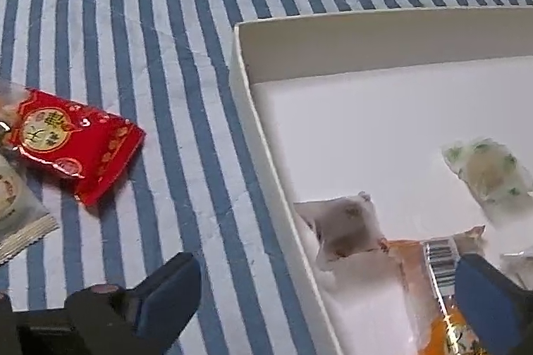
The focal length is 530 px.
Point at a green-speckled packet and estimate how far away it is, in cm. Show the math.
Pixel: (487, 172)
Edge pixels: (467, 187), (510, 152)
Apparent size = sqrt((510 - 467)**2 + (187 - 152)**2) = 55 px
Actual size ~ 3.4 cm
Distance from the camera = focal length * actual size / apparent size = 530 * 3.4 / 55 = 32.8 cm
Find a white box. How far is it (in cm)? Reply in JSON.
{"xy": [400, 35], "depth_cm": 35.4}
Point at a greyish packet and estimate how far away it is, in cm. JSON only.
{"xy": [344, 228], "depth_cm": 25.8}
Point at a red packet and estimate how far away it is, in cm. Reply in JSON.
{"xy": [69, 140], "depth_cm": 26.8}
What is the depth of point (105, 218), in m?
0.266
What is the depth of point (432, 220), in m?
0.304
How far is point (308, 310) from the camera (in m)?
0.235
